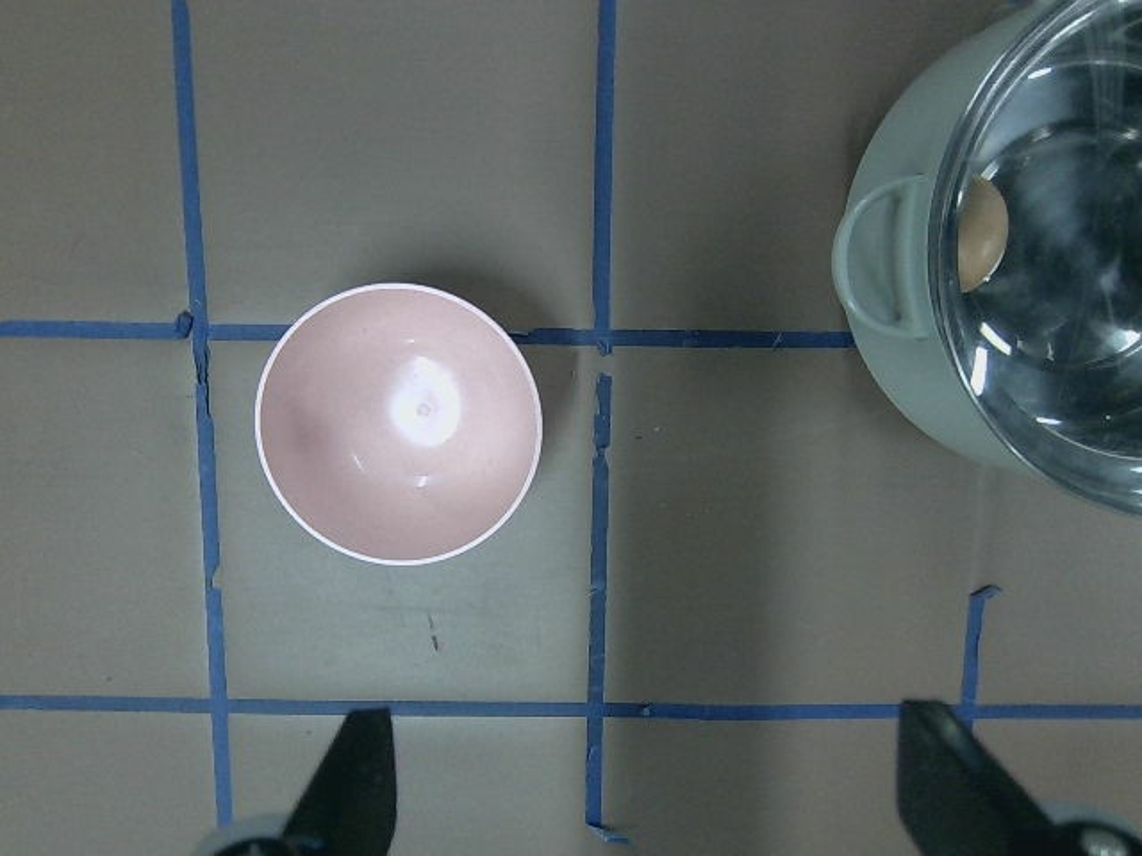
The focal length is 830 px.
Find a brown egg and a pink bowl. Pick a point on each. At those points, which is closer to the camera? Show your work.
Brown egg: pixel (985, 209), depth: about 41.0 cm
Pink bowl: pixel (398, 423), depth: about 49.1 cm
Depths: 41.0 < 49.1
Closer: brown egg
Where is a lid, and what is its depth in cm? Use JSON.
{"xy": [1037, 263], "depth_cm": 45.3}
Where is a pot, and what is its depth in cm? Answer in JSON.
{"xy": [1001, 164], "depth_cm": 44.2}
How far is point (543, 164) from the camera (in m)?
0.473
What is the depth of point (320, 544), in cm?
50.9
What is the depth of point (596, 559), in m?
0.511
